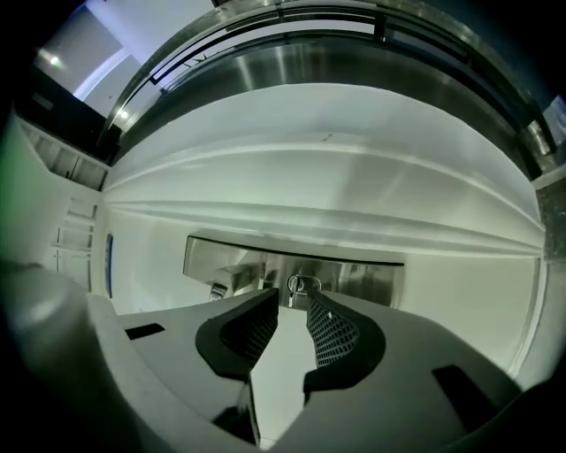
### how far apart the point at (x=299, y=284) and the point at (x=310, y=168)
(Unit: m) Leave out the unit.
0.130

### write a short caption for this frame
Wrist camera view of a gripper in front of a shiny metal strip.

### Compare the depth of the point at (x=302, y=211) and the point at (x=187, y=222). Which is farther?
point at (x=187, y=222)

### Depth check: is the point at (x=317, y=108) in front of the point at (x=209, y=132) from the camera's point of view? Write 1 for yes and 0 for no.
1

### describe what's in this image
A fisheye view past a gripper with black-padded jaws, facing a pale surface with a shiny metal strip and a small metal ring-shaped item near the jaw tips.

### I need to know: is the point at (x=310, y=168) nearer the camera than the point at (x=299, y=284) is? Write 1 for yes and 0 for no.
1

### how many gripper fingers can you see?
Two

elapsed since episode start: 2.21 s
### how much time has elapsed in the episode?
2.21 s

